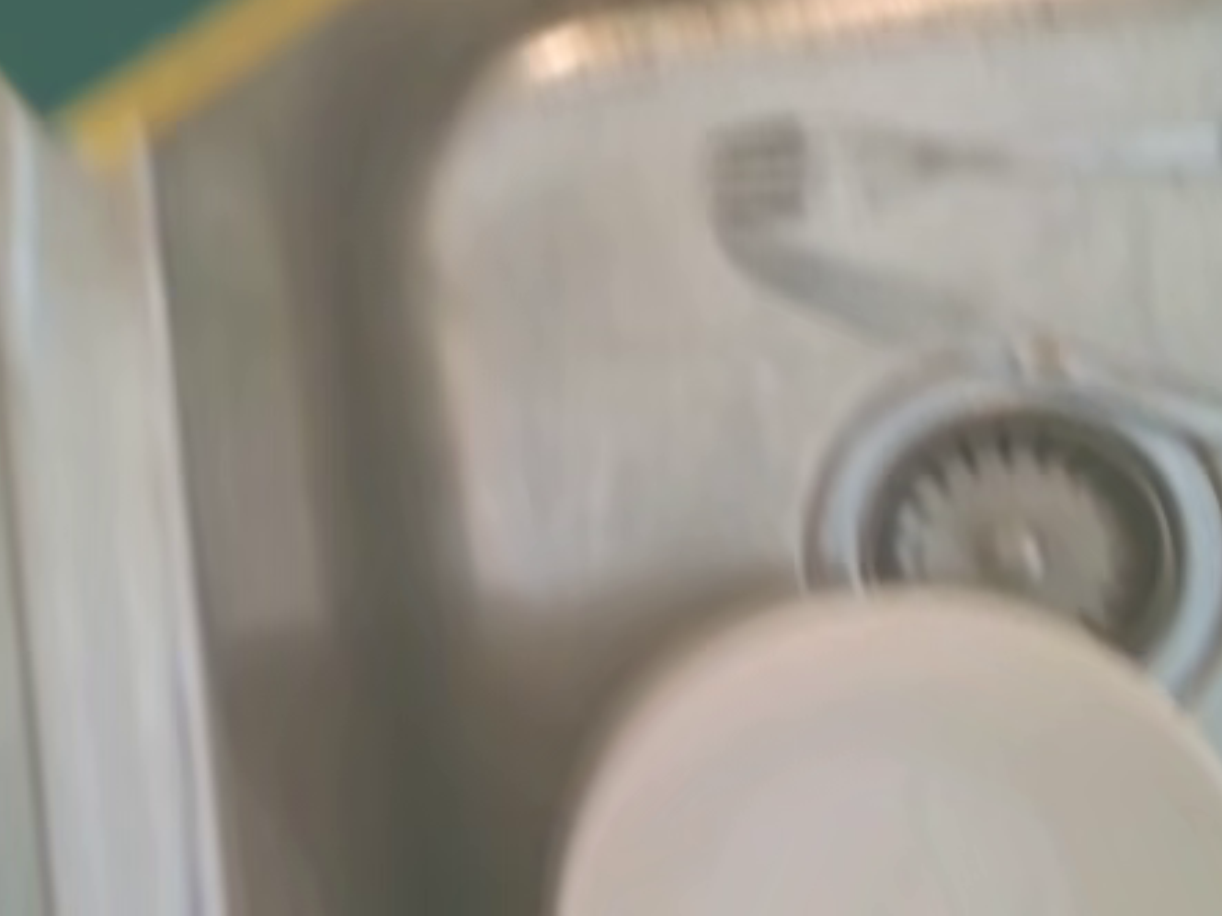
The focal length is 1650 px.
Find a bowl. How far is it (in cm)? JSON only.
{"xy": [917, 762], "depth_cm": 38.3}
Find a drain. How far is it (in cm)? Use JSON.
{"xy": [1019, 517], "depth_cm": 46.7}
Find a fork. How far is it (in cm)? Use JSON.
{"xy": [944, 155], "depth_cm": 47.5}
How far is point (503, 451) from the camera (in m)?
0.47
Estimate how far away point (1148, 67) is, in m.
0.48
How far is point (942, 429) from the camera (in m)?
0.47
